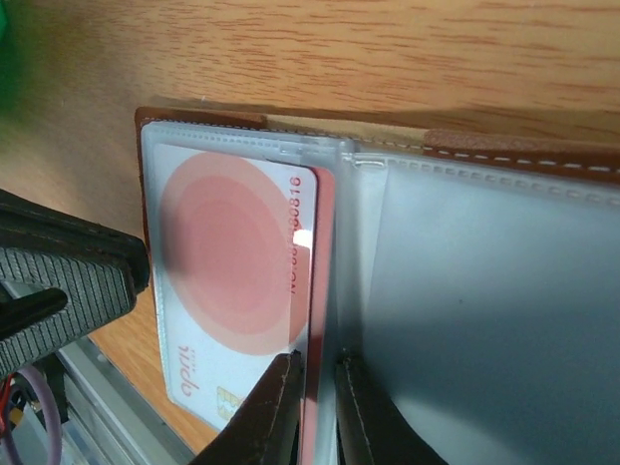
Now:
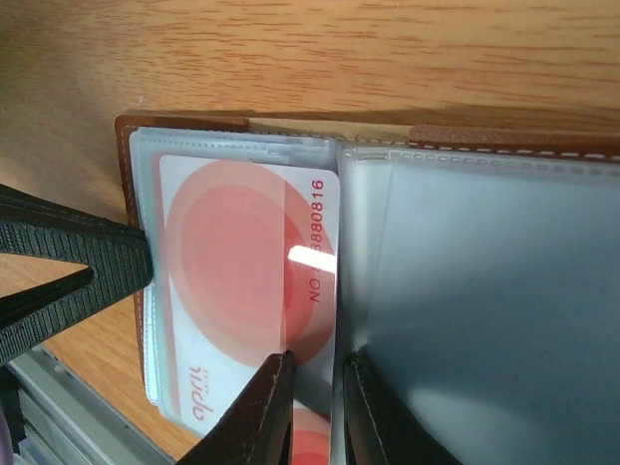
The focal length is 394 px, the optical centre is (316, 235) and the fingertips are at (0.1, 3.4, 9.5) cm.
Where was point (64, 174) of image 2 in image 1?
[117, 170]
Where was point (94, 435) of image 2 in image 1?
[131, 429]
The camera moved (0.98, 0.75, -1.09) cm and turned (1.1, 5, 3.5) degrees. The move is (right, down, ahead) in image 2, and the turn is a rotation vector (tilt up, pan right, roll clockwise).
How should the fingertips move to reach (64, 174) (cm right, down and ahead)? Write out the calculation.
Same point in image 1: (117, 170)
Lens distortion: small
Without the rotation = (117, 170) rotated by (-1.1, -5, -3.5) degrees = (69, 189)
Parallax in y = 189 − 174 = 15 px
Pixels from centre = 189 − 235 = -46 px
Depth = (focal length × move down − pixels from centre × move ahead) ÷ parallax = (394 × 0.75 − (-46) × (-1.09)) ÷ 15 = (295.5 − 50.14) ÷ 15 = 245.36 ÷ 15 = 16.4 cm
Right of the camera = (x − centre x) × depth ÷ focal length = (64 − 316) × 16.4 ÷ 394 = -10.5 cm
Down from the camera = (y − centre y) × depth ÷ focal length = (174 − 235) × 16.4 ÷ 394 = -2.5 cm
Offset = (right, down, depth) − fingertips = (-10.5, -2.5, 16.4) − (0.1, 3.4, 9.5) = (-10.6, -5.9, 6.9) cm
Between the fingers? no
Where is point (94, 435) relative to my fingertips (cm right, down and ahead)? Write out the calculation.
Same point in image 1: (131, 429)
Lens distortion: small
Without the rotation = (131, 429) rotated by (-1.1, -5, -3.5) degrees = (98, 460)
Parallax in y = 460 − 435 = 25 px
Pixels from centre = 460 − 235 = 225 px
Depth = (focal length × move down − pixels from centre × move ahead) ÷ parallax = (394 × 0.75 − 225 × (-1.09)) ÷ 25 = (295.5 − (-245.25)) ÷ 25 = 540.75 ÷ 25 = 21.6 cm
Right of the camera ≈ -12.4 cm
Down from the camera ≈ 11.1 cm
Offset = (right, down, depth) − fingertips = (-12.4, 11.1, 21.6) − (0.1, 3.4, 9.5) = (-12.5, 7.7, 12.1) cm
Between the fingers? no
